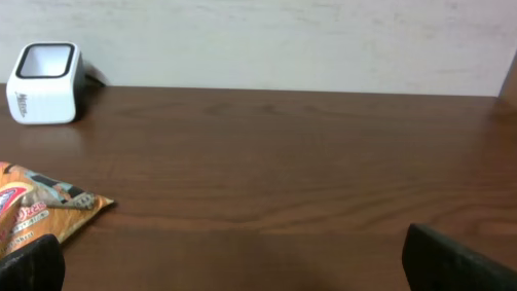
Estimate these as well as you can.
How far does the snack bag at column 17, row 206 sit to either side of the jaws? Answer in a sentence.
The lateral move that lines the hand up with the snack bag at column 17, row 206 is 0.176 metres left.
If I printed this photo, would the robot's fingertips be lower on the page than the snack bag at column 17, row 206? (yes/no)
Yes.
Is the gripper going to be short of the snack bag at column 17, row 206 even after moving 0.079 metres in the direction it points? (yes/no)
yes
